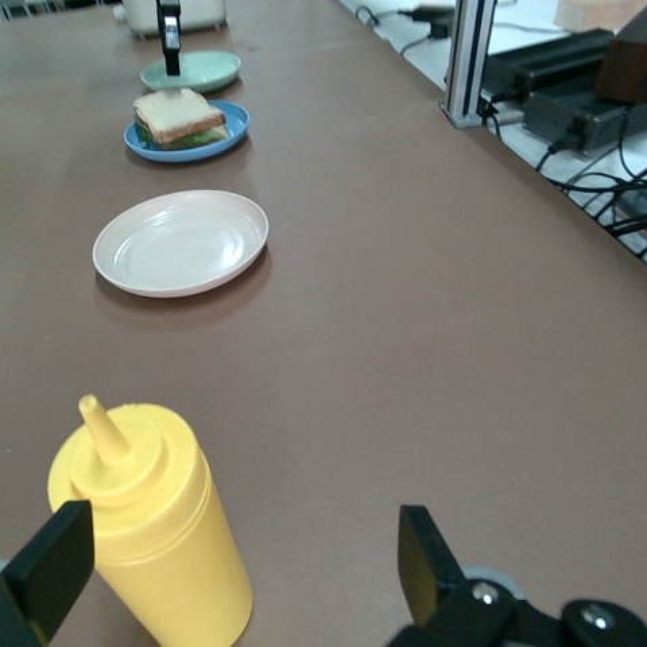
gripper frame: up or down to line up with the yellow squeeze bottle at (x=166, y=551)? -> It's down.
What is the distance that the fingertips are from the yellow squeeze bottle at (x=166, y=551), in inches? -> Something like 2.5 in.
